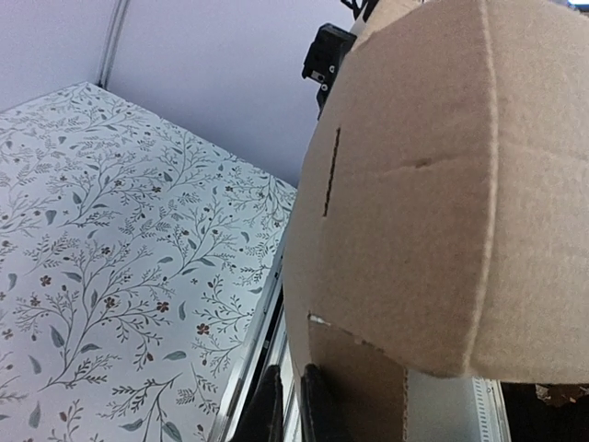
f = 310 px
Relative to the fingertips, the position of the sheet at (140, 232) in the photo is higher.
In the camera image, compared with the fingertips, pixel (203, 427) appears lower.
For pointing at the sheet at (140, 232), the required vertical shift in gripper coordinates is down.
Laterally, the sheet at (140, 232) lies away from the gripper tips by 245 millimetres left.
